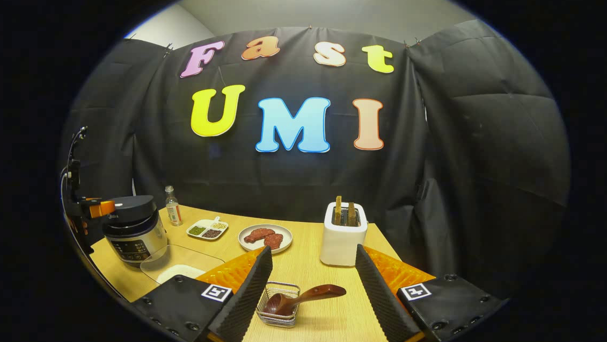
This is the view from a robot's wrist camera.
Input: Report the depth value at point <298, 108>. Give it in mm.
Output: 799
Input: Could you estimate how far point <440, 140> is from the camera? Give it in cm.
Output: 63.7
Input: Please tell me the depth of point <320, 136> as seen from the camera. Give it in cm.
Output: 80.7
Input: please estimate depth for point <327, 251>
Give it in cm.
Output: 42.0
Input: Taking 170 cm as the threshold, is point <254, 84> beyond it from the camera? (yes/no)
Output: no
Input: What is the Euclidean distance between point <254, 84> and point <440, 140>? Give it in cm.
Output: 101.2
